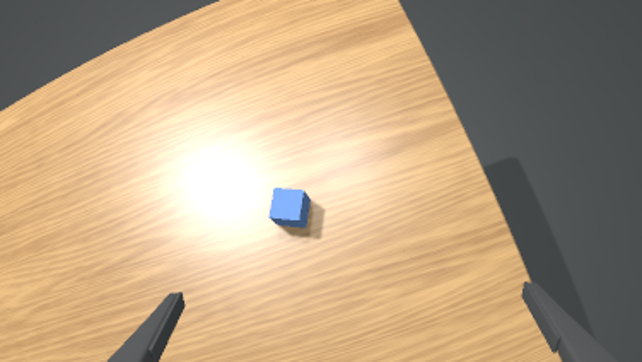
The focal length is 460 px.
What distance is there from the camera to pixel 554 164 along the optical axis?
3.444 feet

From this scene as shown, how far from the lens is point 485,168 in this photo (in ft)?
3.55

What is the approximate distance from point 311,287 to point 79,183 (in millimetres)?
348

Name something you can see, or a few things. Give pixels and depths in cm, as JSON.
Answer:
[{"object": "cube", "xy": [289, 207], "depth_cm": 46.5}]

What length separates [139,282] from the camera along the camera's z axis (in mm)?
505

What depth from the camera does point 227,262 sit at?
1.615ft

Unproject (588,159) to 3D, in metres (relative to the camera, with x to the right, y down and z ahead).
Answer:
(0.673, -0.054, 1.035)

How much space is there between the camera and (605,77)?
3.595 ft

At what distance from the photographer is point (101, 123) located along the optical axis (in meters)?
0.59

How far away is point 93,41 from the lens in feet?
4.94

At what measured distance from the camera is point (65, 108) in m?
0.62

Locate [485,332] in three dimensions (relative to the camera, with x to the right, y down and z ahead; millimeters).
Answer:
(159, 149, 417)

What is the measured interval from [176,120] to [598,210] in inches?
38.11
